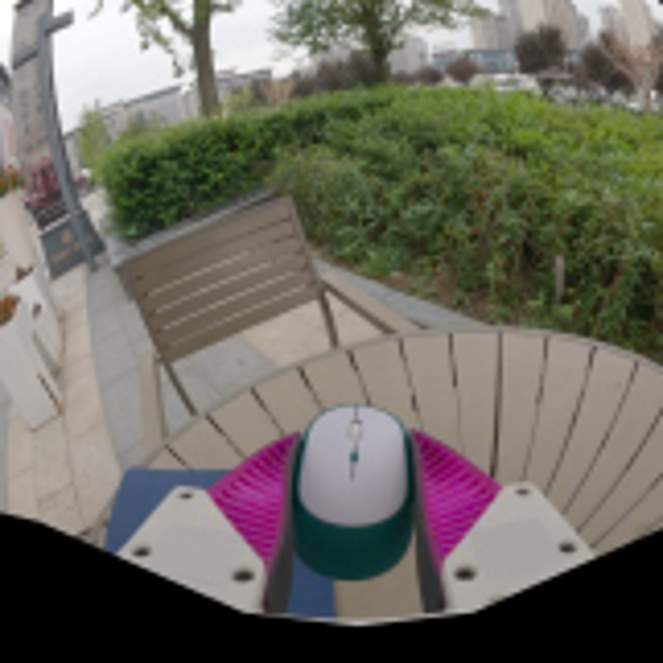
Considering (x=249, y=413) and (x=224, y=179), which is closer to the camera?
(x=249, y=413)

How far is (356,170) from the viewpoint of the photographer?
2115 millimetres

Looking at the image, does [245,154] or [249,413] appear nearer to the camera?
[249,413]

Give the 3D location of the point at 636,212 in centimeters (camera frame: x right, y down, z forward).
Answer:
(115.9, -42.9, 94.1)

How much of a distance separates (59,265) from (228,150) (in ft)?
9.437

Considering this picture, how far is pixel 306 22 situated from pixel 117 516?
610.4cm

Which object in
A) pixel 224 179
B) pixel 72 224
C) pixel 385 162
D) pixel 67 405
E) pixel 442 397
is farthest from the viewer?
pixel 72 224

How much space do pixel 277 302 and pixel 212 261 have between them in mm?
200

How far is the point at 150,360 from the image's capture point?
80.6cm

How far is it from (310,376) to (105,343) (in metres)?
2.246

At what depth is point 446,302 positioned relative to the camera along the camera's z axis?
1793mm

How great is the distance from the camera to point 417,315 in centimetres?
168.4

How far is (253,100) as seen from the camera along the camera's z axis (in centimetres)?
453.7

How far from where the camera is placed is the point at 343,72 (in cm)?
480.5

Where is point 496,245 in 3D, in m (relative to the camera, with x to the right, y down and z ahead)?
(0.784, -0.404, 1.558)

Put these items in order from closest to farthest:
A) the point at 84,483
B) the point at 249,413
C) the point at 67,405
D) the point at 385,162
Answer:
1. the point at 249,413
2. the point at 84,483
3. the point at 67,405
4. the point at 385,162

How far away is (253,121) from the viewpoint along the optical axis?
291.8cm

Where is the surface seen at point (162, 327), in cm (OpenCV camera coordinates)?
(-41.8, -0.3, 82.4)

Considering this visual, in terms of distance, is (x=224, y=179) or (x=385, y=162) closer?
(x=385, y=162)

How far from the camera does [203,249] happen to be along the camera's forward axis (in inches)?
33.12

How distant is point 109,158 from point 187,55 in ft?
9.256

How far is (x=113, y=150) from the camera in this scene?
244.1 centimetres

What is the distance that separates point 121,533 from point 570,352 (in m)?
0.593
